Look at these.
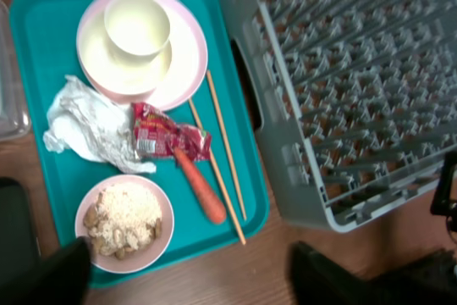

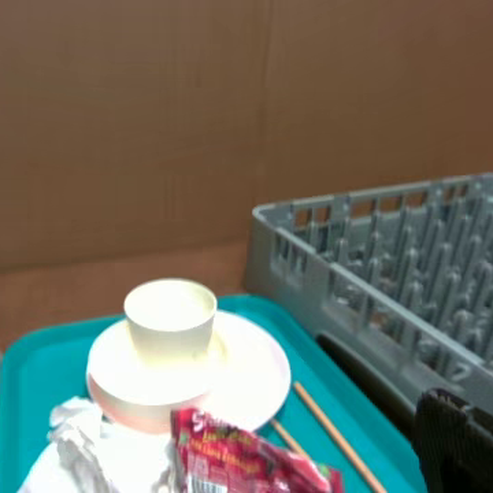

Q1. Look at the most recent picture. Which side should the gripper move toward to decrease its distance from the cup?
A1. left

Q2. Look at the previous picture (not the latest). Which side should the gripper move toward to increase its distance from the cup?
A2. right

